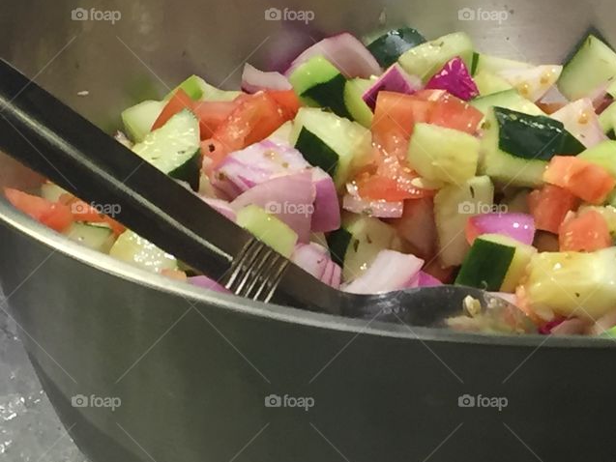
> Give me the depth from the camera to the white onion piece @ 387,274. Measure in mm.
Its depth is about 398 millimeters.
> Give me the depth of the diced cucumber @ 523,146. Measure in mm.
Its depth is about 421 millimeters.
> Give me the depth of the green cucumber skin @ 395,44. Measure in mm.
Its depth is about 464 millimeters.
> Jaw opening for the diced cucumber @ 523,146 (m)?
About 0.020 meters, judging by the image.
